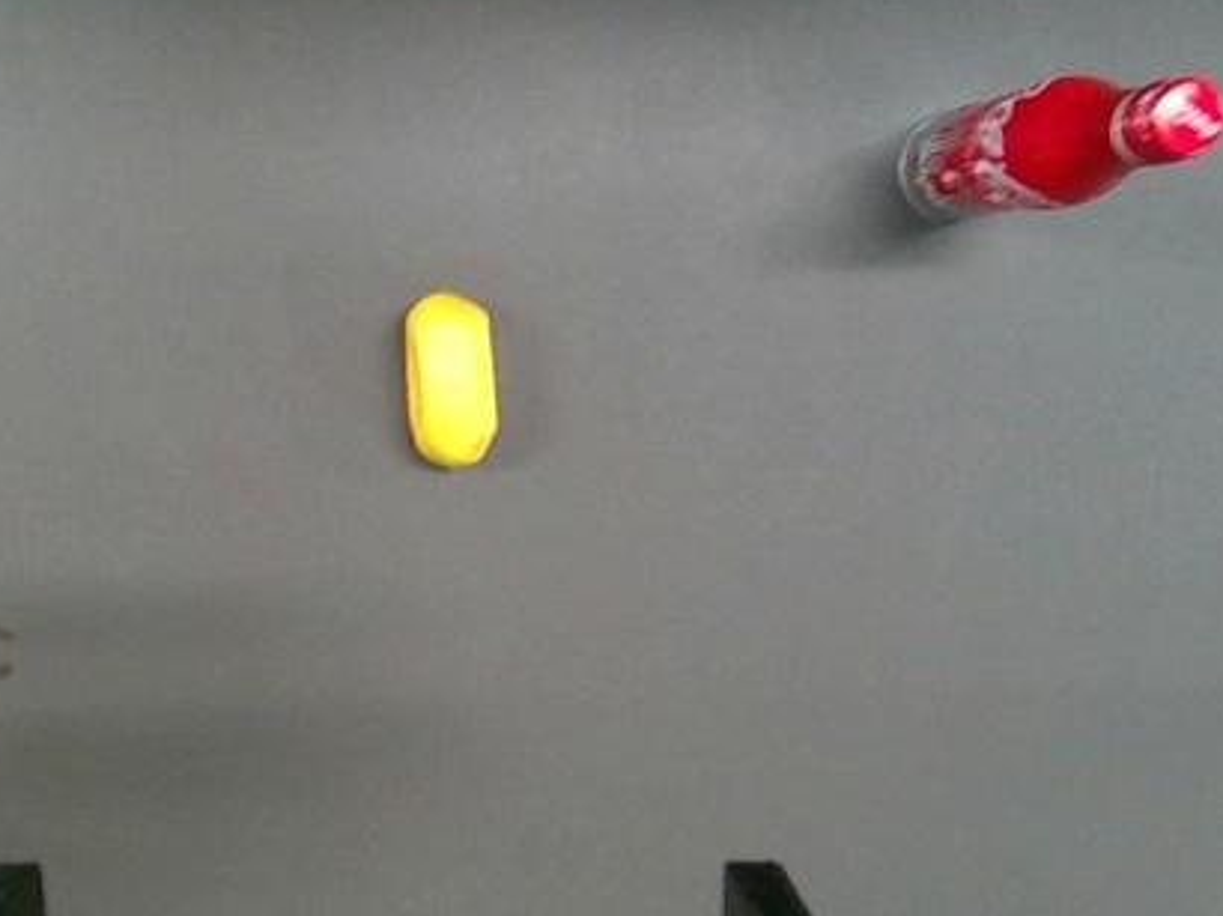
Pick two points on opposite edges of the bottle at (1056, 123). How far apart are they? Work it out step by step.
Real size ≈ 5.0 cm
Edge pixels: (1044, 82), (1081, 201)
Size in the image = √((1081 − 1044)² + (201 − 82)²) = 125 px
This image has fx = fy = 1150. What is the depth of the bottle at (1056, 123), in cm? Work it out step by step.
Distance from the camera = focal length × real size ÷ size in the image = 1150 × 5.0 ÷ 125 = 46.0 cm
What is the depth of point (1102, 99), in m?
0.419
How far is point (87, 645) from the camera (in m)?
0.596
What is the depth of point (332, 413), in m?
0.575
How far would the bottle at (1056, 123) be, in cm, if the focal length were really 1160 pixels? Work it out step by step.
Distance from the camera = focal length × real size ÷ size in the image = 1160 × 5.0 ÷ 125 = 46.4 cm
